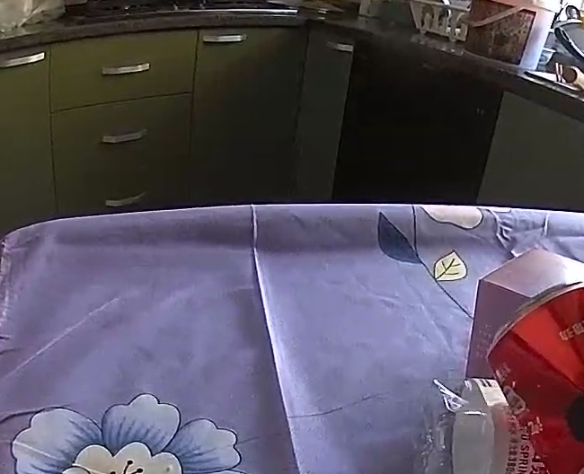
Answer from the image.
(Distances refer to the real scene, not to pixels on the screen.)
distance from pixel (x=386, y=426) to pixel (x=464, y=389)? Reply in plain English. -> They're about 6.6 cm apart.
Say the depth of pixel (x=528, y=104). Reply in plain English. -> 113.3 cm from the camera.
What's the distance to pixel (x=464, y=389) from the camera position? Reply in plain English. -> The depth is 25.7 cm.
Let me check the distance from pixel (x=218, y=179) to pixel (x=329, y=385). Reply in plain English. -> Around 168.6 cm, point to point.
